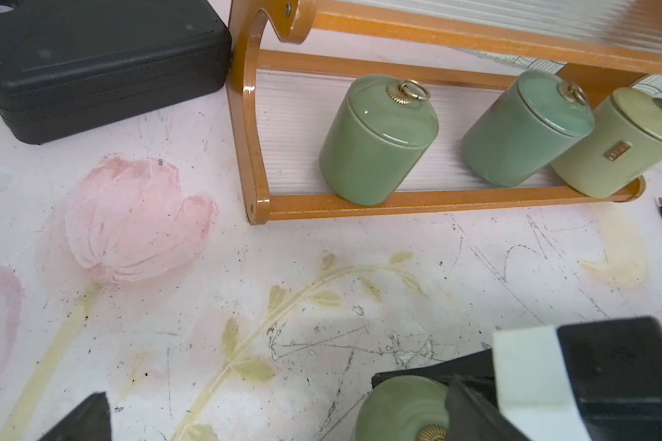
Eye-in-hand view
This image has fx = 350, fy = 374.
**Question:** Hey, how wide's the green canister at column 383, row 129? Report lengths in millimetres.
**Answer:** roughly 70mm

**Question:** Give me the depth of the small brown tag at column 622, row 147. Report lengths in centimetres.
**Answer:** About 35.5cm from the camera.

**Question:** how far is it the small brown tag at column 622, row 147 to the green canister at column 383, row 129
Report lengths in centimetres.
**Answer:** That's roughly 29.6cm.

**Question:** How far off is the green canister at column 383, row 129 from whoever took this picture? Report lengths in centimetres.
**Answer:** The depth is 24.6cm.

